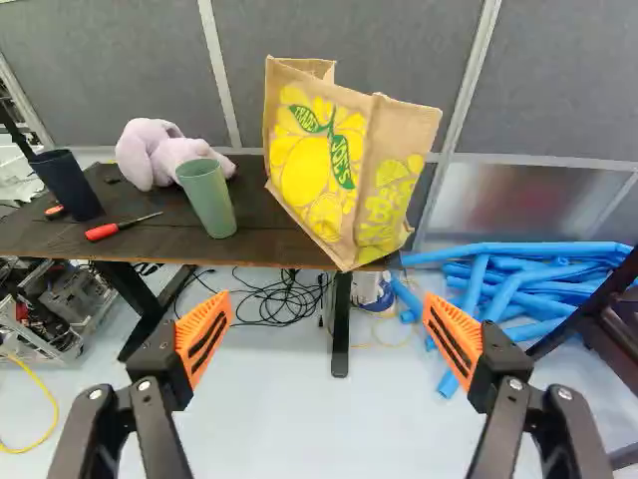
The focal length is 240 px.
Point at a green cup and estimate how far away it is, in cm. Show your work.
Position in the image: (195, 179)
Endpoints: (192, 205), (226, 190)
Apparent size = sqrt((226 - 192)**2 + (205 - 190)**2) = 37 px
True size ~ 7.6 cm
Distance = focal length * true size / apparent size = 240 * 7.6 / 37 = 49.3 cm
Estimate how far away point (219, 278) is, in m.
1.285
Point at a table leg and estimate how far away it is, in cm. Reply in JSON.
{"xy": [342, 279], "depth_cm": 81.1}
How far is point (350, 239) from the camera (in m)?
0.445
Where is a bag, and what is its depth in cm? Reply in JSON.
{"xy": [346, 150], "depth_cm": 46.3}
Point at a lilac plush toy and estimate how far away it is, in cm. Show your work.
Position in the image: (152, 147)
Endpoints: (116, 158), (207, 144)
Apparent size = sqrt((207 - 116)**2 + (158 - 144)**2) = 92 px
True size ~ 24.5 cm
Distance = focal length * true size / apparent size = 240 * 24.5 / 92 = 63.9 cm
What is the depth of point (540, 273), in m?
1.097
